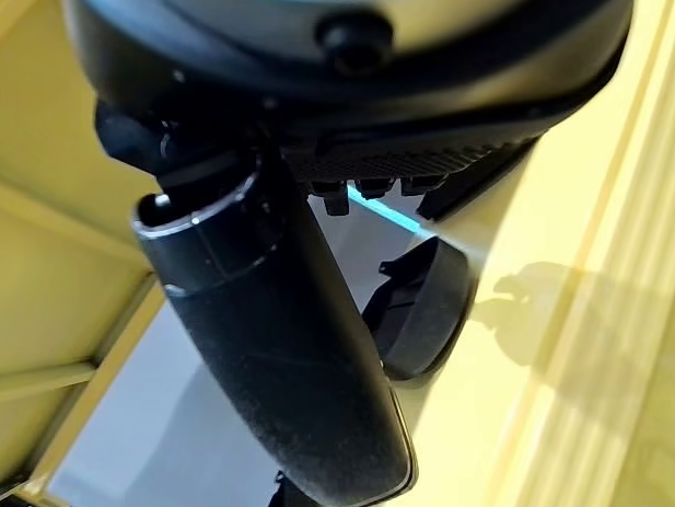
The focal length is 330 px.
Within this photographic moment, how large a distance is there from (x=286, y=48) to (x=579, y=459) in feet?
0.628

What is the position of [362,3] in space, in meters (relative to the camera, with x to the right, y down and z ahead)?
(0.003, -0.032, 0.044)

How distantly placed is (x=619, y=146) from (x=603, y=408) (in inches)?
5.38

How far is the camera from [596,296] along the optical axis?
0.161 m

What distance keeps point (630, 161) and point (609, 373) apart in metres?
0.113

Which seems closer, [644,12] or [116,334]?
[644,12]

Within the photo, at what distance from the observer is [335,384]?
62 mm

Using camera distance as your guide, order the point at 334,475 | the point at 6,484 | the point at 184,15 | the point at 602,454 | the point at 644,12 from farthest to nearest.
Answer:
the point at 6,484 > the point at 644,12 > the point at 602,454 > the point at 334,475 > the point at 184,15

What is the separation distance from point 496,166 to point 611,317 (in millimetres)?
235

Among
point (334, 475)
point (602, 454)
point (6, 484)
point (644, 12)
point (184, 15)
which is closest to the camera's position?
point (184, 15)

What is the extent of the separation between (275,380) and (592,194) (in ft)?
0.645

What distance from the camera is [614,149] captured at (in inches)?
7.13

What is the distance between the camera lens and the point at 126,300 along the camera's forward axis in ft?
1.737

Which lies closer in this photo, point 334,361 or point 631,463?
point 334,361

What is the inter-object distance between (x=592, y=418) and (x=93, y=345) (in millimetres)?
612

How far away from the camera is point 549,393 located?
14.9 cm

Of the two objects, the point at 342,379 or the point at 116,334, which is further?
the point at 116,334

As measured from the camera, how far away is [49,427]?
0.486 metres

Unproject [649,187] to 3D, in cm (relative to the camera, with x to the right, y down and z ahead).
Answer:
(16.4, -3.4, 17.6)

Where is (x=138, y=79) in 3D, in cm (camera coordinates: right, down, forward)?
(-2.9, -2.5, 4.9)

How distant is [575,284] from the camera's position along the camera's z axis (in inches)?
6.36

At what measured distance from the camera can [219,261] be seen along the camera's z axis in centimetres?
5.2

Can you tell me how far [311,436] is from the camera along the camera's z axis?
6.5 centimetres
